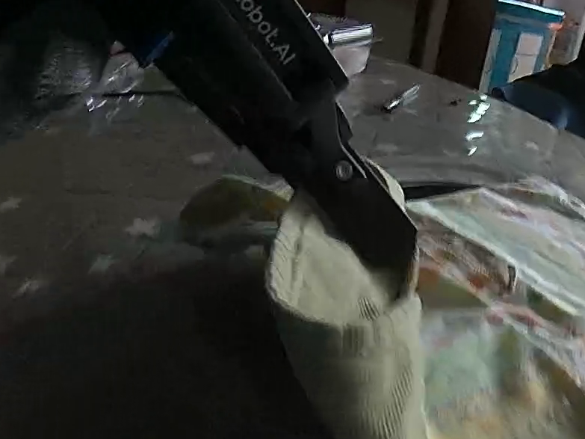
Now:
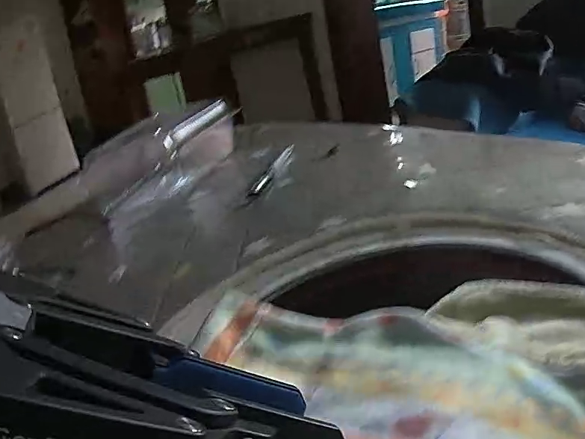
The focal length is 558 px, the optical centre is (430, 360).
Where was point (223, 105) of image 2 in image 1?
[371, 30]
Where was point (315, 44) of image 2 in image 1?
[432, 11]
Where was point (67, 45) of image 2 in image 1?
out of view
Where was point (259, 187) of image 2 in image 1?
[391, 106]
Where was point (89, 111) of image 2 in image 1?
out of view
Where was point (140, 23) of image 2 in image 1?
out of view
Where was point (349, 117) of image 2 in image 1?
hidden
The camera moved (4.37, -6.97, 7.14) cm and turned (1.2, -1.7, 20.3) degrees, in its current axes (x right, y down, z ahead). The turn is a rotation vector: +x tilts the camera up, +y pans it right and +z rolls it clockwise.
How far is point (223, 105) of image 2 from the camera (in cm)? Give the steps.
Match in image 1: (371, 30)
Lens distortion: too large to triangulate
Estimated depth ≈ 58.3 cm
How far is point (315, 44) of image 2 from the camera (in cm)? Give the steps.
Match in image 1: (432, 11)
Lens distortion: too large to triangulate
Estimated depth ≈ 243.3 cm
